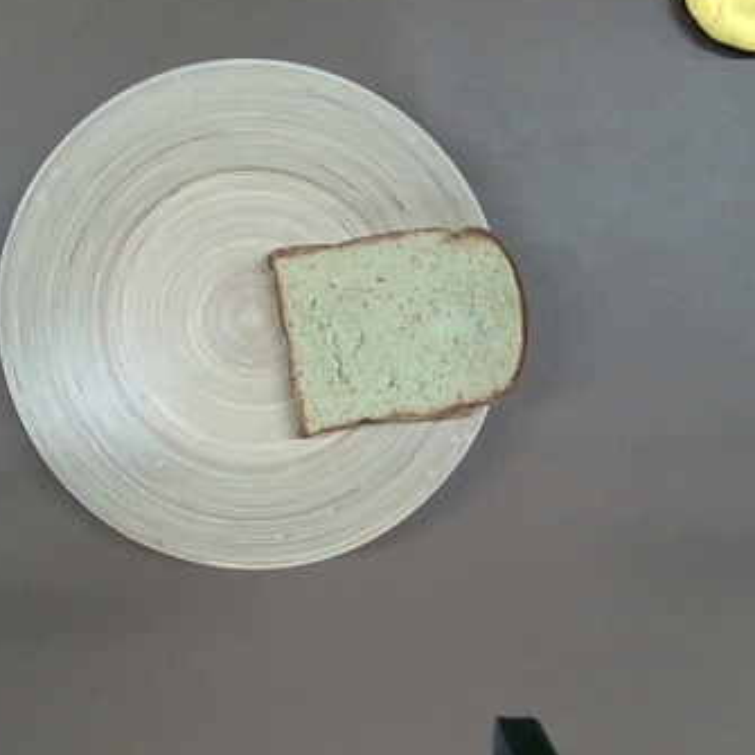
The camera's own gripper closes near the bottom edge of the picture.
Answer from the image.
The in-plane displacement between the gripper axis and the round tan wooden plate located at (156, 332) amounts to 7.8 cm to the left and 7.6 cm up.
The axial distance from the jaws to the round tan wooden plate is 39.4 cm.
